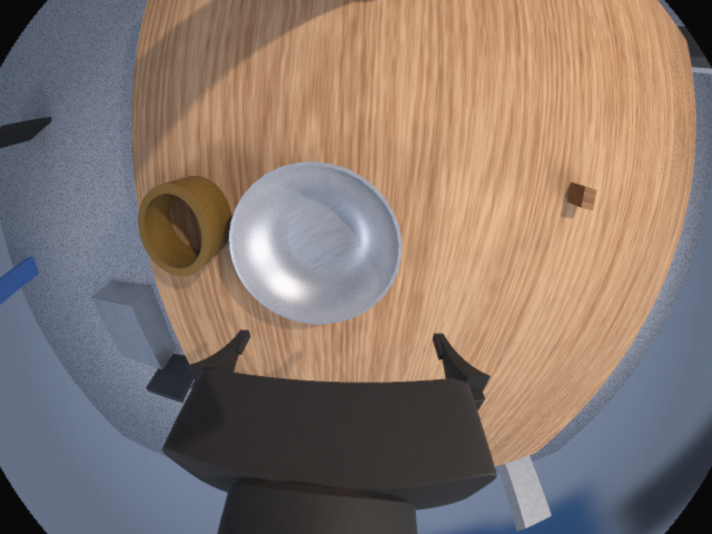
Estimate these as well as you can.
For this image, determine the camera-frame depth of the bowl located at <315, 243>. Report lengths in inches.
About 9.8 inches.
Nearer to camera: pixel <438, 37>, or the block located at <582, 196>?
Pixel <438, 37>.
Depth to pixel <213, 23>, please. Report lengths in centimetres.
About 14.1 centimetres.
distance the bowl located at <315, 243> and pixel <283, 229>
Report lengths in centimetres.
About 3.5 centimetres.
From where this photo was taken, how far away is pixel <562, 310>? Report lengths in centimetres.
About 30.6 centimetres.
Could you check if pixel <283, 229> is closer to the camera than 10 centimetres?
No.
